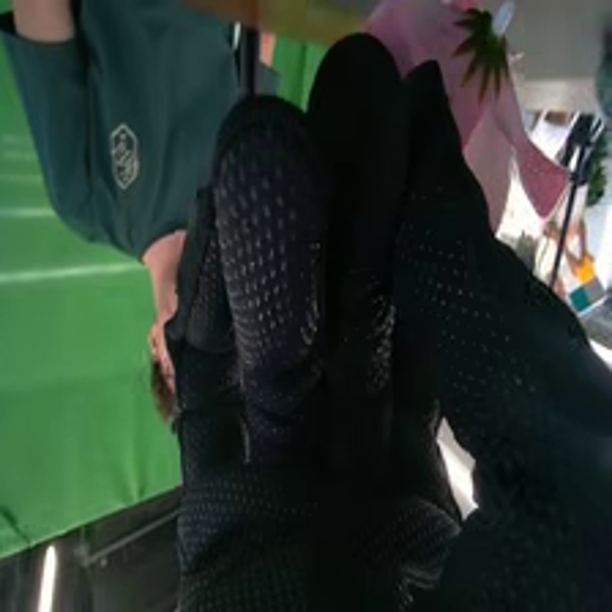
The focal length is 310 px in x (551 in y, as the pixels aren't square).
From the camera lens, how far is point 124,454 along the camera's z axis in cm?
125.4

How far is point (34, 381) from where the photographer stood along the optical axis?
3.500 feet

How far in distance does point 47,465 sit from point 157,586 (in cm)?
122.6

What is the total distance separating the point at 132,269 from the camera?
3.846 ft

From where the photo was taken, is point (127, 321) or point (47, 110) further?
point (127, 321)

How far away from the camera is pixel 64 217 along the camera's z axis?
653mm

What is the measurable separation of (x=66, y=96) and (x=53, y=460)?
36.41 inches

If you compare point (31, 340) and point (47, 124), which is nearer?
point (47, 124)

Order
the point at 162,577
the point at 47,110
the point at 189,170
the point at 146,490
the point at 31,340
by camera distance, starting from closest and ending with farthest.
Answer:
the point at 47,110 < the point at 189,170 < the point at 31,340 < the point at 146,490 < the point at 162,577

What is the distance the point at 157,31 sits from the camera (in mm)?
611

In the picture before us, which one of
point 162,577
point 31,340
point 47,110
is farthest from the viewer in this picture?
point 162,577

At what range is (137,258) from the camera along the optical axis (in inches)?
30.11

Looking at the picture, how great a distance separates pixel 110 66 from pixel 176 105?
12.5cm

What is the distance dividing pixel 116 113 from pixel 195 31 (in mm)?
189

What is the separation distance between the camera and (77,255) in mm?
1072

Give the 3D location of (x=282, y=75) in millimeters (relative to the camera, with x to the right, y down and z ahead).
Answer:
(-111, -544, 1301)

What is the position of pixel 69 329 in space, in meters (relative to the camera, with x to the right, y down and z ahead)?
(-0.856, 0.051, 1.095)

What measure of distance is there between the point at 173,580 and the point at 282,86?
1.974 metres

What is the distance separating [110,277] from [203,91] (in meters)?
0.687

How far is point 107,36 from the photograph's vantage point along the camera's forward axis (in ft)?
1.890

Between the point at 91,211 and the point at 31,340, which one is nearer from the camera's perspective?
the point at 91,211

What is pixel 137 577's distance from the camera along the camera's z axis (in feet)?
6.962

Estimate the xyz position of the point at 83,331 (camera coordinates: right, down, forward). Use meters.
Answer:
(-0.825, 0.057, 1.119)
